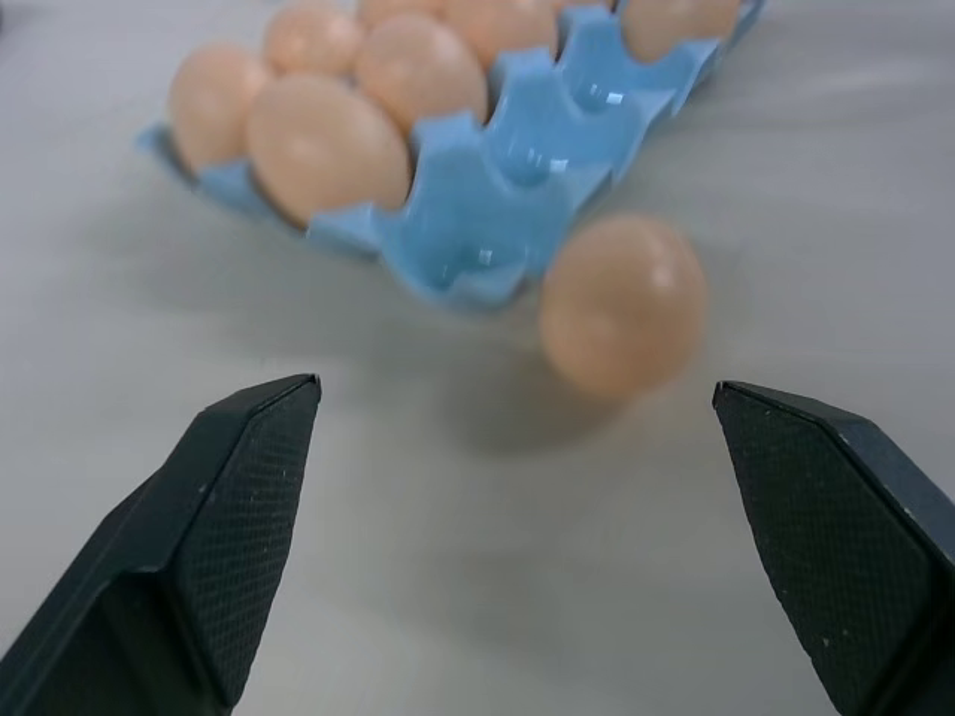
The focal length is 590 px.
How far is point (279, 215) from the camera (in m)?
0.179
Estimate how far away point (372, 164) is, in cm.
16.8
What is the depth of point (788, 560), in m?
0.079
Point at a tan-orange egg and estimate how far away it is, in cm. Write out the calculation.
Position in the image: (624, 287)
Endpoints: (540, 308), (705, 308)
Size in the image = 705 - 540 = 165 px
Actual size ~ 3.8 cm
Distance = focal length * actual size / size in the image = 590 * 3.8 / 165 = 13.6 cm
